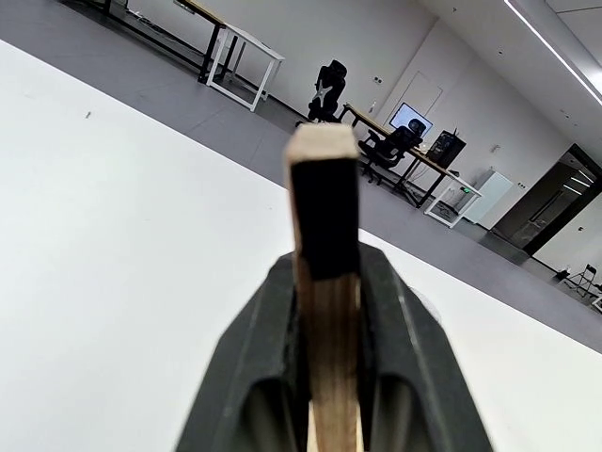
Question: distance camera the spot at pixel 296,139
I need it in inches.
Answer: 2.4 inches

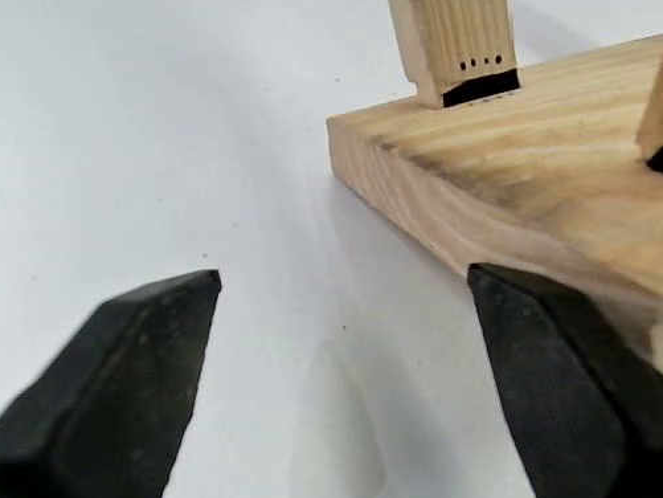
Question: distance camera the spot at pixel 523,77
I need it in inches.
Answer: 6.9 inches

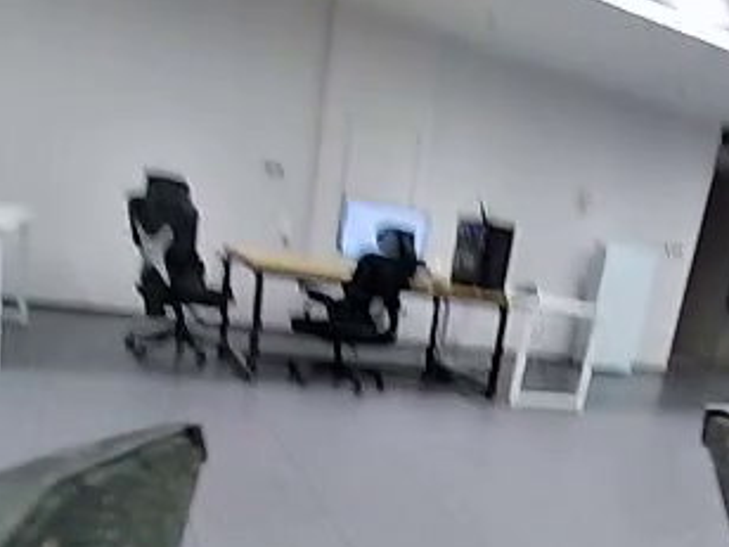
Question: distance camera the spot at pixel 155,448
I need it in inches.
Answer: 3.4 inches

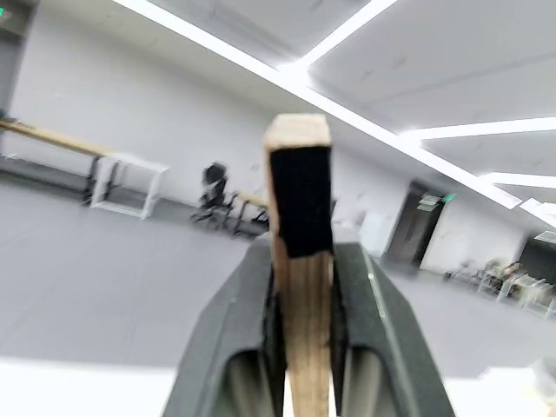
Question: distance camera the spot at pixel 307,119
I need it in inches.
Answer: 2.8 inches

